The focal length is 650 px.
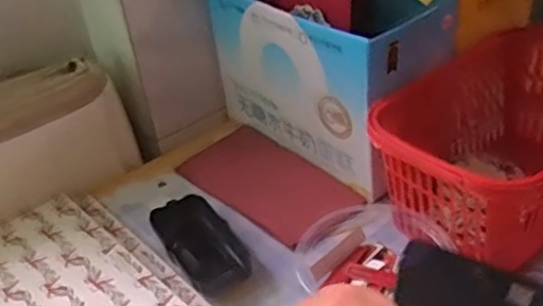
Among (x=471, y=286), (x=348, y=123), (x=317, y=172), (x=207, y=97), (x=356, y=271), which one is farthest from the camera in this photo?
(x=207, y=97)

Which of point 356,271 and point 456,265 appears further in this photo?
point 356,271

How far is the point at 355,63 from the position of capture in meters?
0.516

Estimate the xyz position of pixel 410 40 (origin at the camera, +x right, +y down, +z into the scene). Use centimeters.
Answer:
(11.2, -9.0, 52.8)

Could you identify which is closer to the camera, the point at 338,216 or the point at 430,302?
the point at 430,302

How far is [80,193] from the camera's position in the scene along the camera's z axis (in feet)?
2.069

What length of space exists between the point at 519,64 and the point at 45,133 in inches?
17.25

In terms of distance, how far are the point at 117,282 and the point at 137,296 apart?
0.99 inches

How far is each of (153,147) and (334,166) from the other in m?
0.201

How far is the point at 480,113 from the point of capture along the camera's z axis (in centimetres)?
60.2

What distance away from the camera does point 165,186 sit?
64.2 cm

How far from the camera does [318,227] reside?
0.516 meters

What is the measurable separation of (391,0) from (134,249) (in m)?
0.296

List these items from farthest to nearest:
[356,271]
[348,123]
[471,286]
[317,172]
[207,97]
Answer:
[207,97] > [317,172] > [348,123] > [356,271] > [471,286]

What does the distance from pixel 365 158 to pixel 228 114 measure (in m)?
0.215

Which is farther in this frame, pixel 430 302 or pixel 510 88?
pixel 510 88

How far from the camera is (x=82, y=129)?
0.624m

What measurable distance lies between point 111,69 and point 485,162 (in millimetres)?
377

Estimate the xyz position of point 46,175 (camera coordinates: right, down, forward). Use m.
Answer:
(-0.208, 0.022, 0.614)

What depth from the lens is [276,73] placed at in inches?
24.10

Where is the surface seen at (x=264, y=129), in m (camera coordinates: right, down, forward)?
(-0.007, -0.024, 0.677)

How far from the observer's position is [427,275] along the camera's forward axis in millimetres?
316

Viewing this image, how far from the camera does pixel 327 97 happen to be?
1.854 ft
